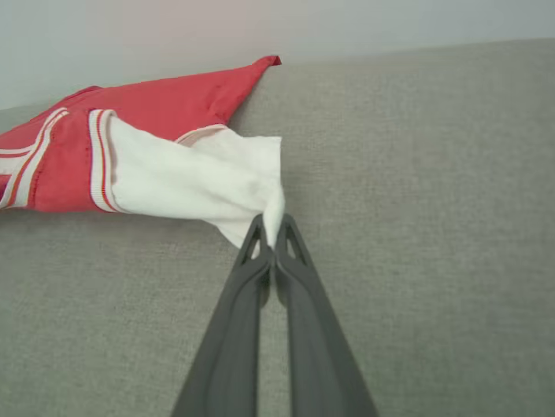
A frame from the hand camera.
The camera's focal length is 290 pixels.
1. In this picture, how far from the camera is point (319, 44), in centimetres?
Point (319, 44) is at a depth of 47 centimetres.
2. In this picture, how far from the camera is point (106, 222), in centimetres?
Point (106, 222) is at a depth of 23 centimetres.
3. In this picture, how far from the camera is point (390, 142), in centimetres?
Point (390, 142) is at a depth of 22 centimetres.
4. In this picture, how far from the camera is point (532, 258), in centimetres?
Point (532, 258) is at a depth of 16 centimetres.
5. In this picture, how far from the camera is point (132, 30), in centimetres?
Point (132, 30) is at a depth of 49 centimetres.
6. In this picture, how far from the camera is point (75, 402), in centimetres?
Point (75, 402) is at a depth of 16 centimetres.
